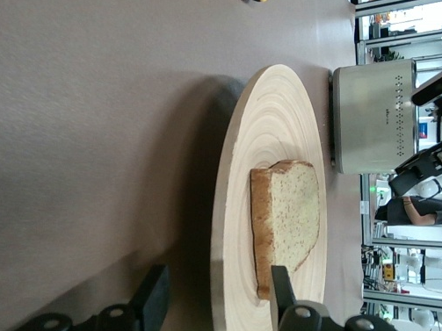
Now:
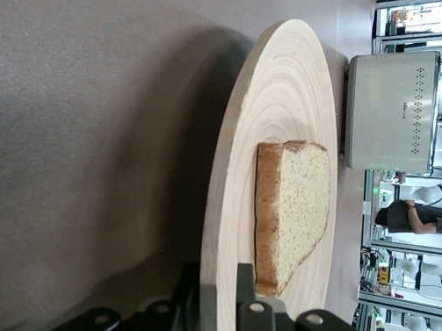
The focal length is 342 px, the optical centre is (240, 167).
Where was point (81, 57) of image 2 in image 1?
[109, 128]
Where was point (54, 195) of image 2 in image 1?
[97, 235]
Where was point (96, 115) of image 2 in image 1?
[122, 170]
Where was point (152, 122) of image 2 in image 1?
[162, 166]
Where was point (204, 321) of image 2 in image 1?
[216, 322]
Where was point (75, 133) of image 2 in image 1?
[108, 186]
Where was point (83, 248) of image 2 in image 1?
[119, 273]
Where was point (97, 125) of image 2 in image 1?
[123, 177]
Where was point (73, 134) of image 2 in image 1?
[107, 187]
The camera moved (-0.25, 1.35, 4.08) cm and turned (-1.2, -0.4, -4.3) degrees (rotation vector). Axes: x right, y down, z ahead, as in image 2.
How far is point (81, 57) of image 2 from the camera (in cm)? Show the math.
In image 1: (109, 128)
Lens distortion: small
With the camera's turn undone = (109, 128) rotated by (1.2, 0.4, 4.3) degrees = (115, 111)
Disparity in y = 111 - 57 = 54 px
Pixels from centre = 111 - 167 = -56 px
Depth = (focal length * move down - pixels from centre * move ahead) / disparity = (342 * 1.35 - (-56) * 4.08) / 54 = (461.7 - (-228.48)) / 54 = 690.18 / 54 = 12.8 cm
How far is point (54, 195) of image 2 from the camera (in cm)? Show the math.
In image 1: (97, 235)
Lens distortion: small
With the camera's turn undone = (97, 235) rotated by (1.2, 0.4, 4.3) degrees = (96, 217)
Disparity in x = 96 - 54 = 42 px
Pixels from centre = 96 - 240 = -144 px
Depth = (focal length * move right - pixels from centre * move ahead) / disparity = (342 * (-0.25) - (-144) * 4.08) / 42 = (-85.5 - (-587.52)) / 42 = 502.02 / 42 = 12.0 cm
